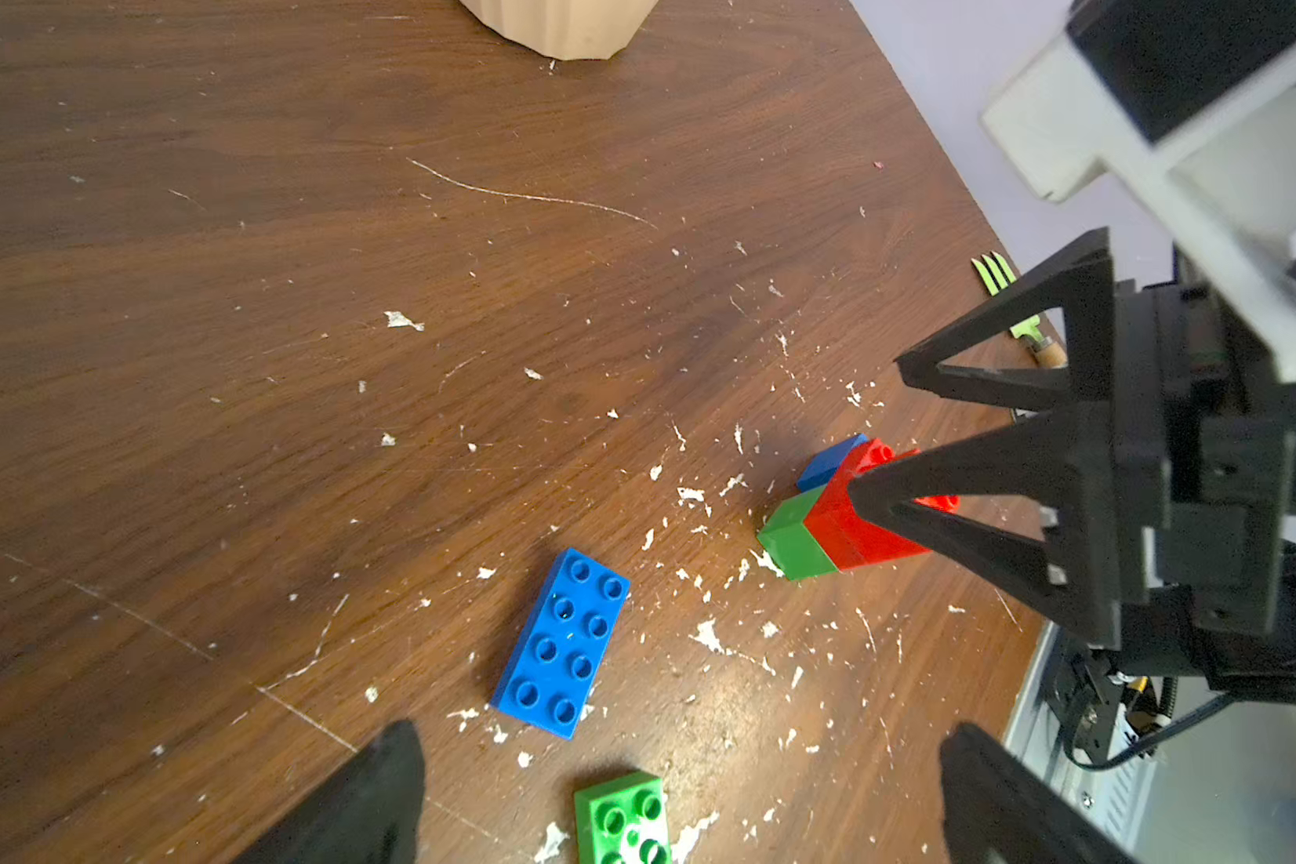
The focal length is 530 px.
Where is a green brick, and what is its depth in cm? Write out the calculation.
Location: (621, 810)
Endpoints: (577, 825), (666, 816)
Size in the image = sqrt((666 - 577)^2 + (825 - 816)^2) = 89 px
Physical size: about 3.4 cm
Distance = focal length * physical size / size in the image = 530 * 3.4 / 89 = 20.2 cm
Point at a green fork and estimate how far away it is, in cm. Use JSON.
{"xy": [992, 267], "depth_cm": 55.9}
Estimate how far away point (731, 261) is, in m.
0.363
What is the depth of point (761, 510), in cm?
30.8
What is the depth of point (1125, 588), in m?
0.133
